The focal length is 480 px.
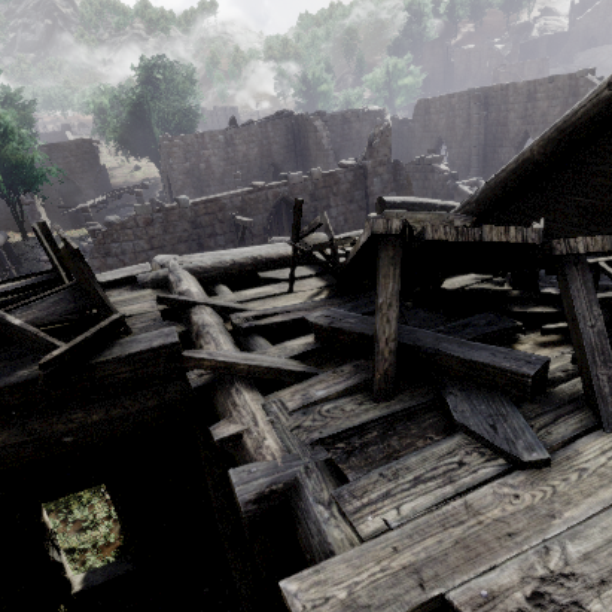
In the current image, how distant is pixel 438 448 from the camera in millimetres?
2568

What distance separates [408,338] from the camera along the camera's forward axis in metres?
3.44

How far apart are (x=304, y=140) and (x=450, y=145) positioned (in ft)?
36.4

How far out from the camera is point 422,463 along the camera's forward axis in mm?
2486

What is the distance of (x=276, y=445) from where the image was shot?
286 cm

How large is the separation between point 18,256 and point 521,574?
32531mm

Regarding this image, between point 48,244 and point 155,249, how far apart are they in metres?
12.6

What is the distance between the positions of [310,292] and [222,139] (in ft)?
112

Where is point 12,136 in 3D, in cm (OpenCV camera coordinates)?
(-1688, -954, 2925)

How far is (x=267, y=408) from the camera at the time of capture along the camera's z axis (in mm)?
3222

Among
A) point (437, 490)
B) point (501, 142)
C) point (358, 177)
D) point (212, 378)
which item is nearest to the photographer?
point (437, 490)

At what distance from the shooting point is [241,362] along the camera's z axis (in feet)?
11.7

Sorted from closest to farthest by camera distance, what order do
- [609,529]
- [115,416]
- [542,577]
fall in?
[542,577] < [609,529] < [115,416]

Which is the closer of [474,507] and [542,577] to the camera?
[542,577]

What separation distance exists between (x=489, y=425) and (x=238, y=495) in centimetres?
146

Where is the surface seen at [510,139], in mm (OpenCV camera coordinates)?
(13406, -10687, 32996)

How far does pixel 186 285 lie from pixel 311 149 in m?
34.1

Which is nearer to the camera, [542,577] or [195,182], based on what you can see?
[542,577]

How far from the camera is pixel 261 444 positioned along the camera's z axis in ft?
9.48

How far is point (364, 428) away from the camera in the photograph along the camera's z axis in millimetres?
2926

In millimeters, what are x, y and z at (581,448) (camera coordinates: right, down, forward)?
(1442, 751, 2398)

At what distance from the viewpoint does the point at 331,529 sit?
7.30ft

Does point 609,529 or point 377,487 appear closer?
point 609,529
